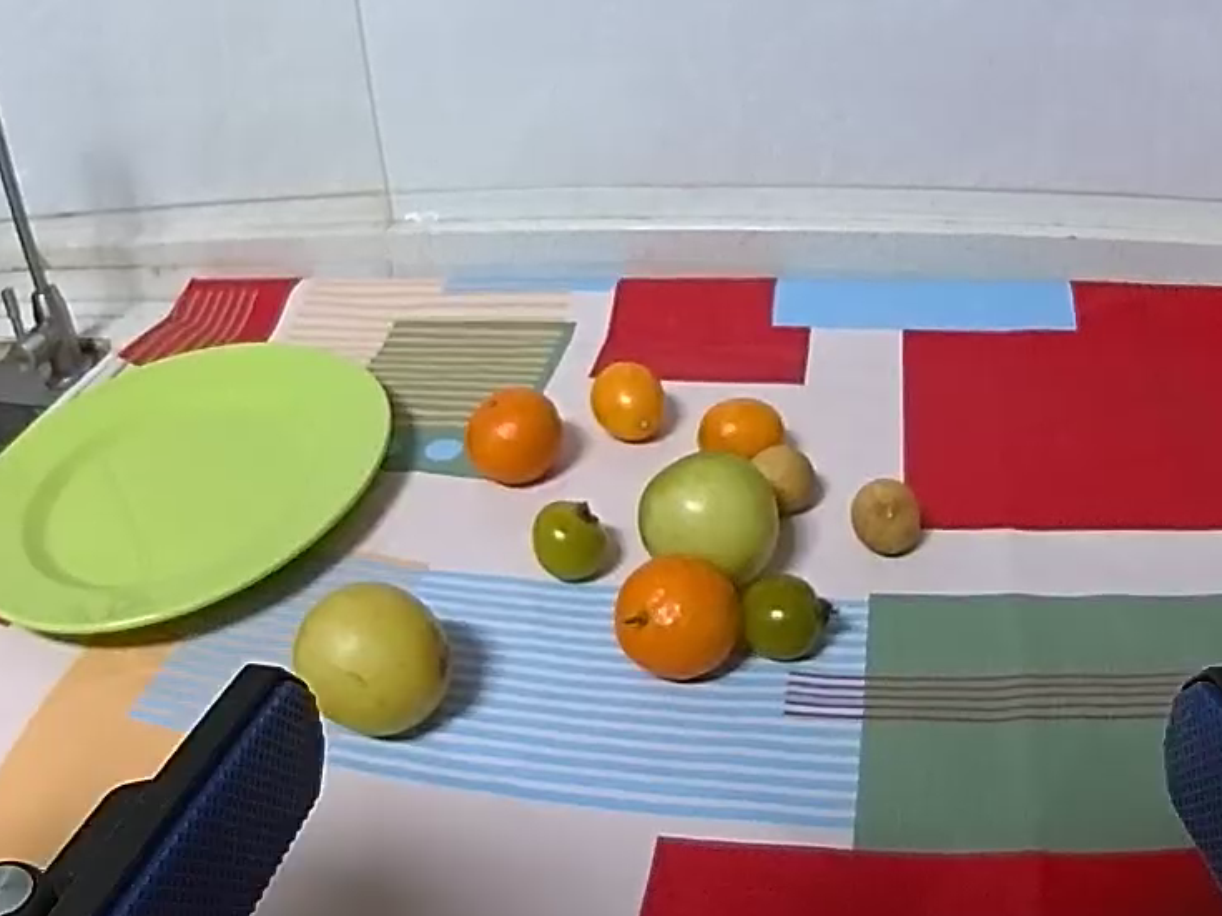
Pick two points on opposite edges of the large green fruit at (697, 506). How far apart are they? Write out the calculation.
Real size: about 5.0 cm
Endpoints: (642, 490), (780, 532)
Apparent size = sqrt((780 - 642)^2 + (532 - 490)^2) = 144 px
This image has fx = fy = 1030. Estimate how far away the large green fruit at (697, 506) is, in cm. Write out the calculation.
Distance from the camera = focal length * real size / apparent size = 1030 * 5.0 / 144 = 35.8 cm
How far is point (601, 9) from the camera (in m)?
0.513
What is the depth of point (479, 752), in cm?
30.1
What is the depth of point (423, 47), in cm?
53.3
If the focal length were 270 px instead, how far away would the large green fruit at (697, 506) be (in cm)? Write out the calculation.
Distance from the camera = focal length * real size / apparent size = 270 * 5.0 / 144 = 9.4 cm
